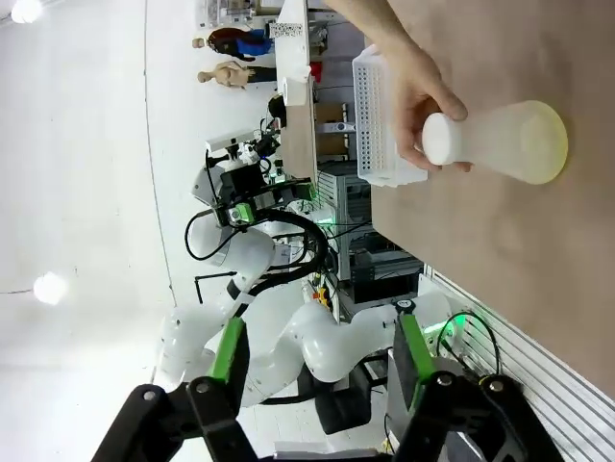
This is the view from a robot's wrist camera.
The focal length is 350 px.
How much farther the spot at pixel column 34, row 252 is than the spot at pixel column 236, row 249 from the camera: 315 cm.
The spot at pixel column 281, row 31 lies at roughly 150 cm from the camera.
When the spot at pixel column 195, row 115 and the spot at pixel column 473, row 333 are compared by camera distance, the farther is the spot at pixel column 195, row 115.
